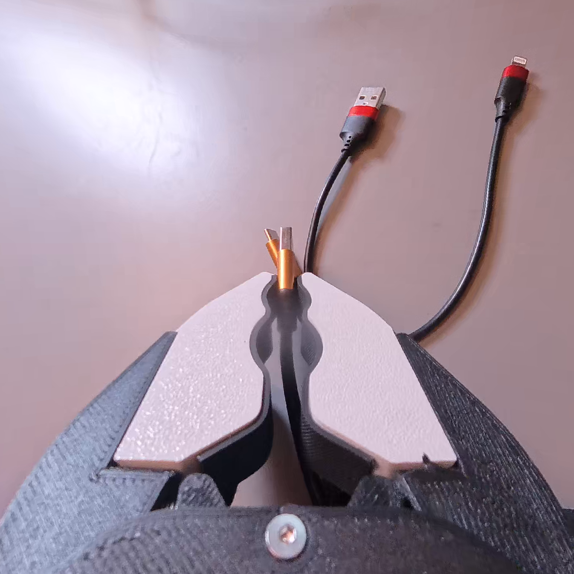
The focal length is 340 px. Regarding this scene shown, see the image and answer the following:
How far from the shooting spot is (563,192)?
0.489 ft

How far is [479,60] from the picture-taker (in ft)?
0.573

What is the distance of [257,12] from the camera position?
0.687 feet

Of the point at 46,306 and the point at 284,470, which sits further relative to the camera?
the point at 46,306

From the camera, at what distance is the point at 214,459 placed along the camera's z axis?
0.210 ft

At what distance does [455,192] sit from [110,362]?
0.587ft

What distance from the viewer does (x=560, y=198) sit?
0.488ft

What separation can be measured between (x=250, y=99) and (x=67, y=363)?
0.547ft

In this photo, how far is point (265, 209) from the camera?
172mm

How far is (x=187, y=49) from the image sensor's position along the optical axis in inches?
8.30

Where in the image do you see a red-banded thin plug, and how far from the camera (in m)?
(513,78), 0.160 m

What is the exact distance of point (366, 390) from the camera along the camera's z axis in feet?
0.253

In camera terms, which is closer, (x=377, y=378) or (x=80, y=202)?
(x=377, y=378)

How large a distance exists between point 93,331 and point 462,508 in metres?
0.170

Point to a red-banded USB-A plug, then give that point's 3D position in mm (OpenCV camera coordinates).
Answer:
[365, 110], at (37, -84, 169)

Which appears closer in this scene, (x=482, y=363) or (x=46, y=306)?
(x=482, y=363)

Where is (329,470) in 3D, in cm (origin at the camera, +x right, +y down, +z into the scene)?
(0.9, 3.9, 7.1)

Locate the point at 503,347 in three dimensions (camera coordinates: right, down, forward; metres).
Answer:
(0.086, 0.025, 0.136)

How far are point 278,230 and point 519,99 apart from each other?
0.123 meters

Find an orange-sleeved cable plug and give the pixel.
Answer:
(285, 263)
